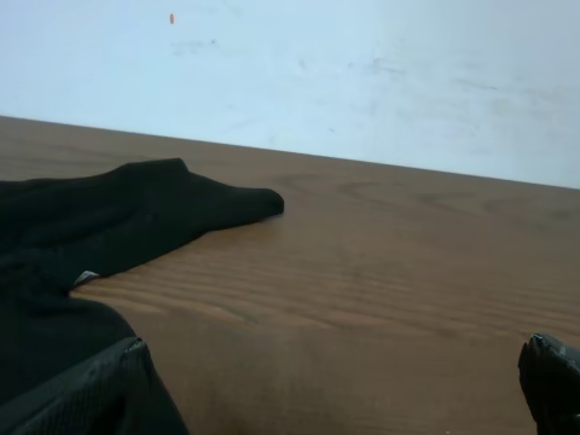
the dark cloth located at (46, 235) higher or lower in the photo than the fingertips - higher
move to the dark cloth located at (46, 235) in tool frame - 25 cm to the left, 9 cm down, 22 cm forward
